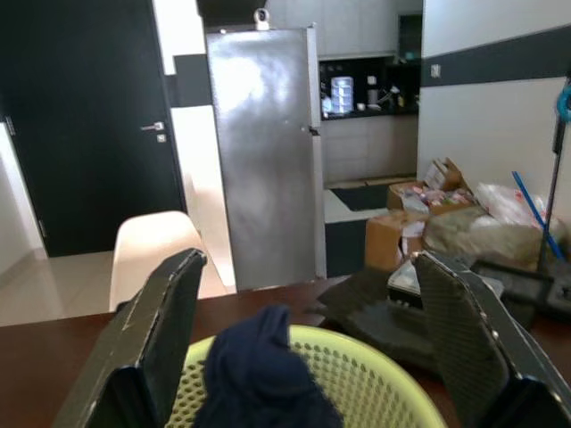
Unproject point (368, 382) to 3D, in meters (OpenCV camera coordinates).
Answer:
(0.081, 0.173, 0.367)

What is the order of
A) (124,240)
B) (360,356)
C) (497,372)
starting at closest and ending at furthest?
1. (497,372)
2. (360,356)
3. (124,240)

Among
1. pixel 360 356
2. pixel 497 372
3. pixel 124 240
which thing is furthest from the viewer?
pixel 124 240

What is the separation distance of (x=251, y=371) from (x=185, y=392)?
75 millimetres

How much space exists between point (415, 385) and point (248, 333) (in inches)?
7.23

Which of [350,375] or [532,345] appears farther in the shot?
[350,375]

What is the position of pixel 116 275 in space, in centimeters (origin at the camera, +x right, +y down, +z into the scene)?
(-47.3, 17.8, 100.2)

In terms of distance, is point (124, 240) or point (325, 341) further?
point (124, 240)

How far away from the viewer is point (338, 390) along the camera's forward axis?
393mm

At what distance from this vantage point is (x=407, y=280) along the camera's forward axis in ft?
1.86

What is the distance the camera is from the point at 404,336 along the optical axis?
512mm

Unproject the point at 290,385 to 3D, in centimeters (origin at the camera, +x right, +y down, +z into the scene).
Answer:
(0.2, 19.2, 40.2)

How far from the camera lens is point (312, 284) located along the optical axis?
69.8 centimetres

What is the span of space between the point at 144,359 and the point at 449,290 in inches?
2.72

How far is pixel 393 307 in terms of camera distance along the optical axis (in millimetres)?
571

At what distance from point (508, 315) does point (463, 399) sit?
0.02 m

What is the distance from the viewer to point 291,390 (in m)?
0.40

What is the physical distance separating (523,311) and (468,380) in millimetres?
563

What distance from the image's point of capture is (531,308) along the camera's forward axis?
1.773ft

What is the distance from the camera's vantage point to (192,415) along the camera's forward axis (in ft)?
1.29

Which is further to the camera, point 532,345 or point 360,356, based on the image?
point 360,356

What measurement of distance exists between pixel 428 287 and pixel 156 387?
7.2 centimetres

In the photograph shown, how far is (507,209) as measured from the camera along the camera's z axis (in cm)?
165.0
